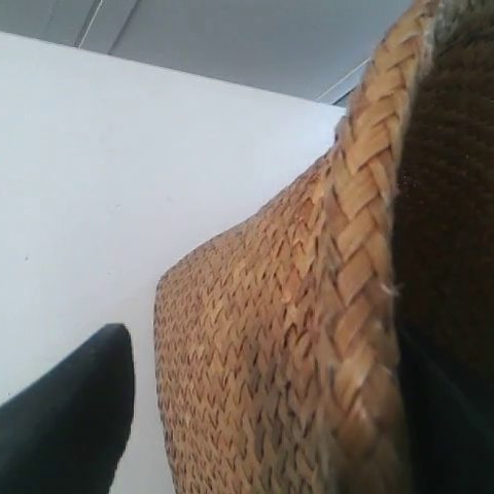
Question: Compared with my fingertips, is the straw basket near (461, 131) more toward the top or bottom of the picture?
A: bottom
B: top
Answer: B: top

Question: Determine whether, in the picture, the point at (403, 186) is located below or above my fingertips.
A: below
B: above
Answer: B: above

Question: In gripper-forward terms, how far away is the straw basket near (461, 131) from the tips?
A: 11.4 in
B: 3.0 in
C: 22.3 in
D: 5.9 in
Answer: D: 5.9 in

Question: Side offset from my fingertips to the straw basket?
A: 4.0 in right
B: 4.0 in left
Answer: A: 4.0 in right

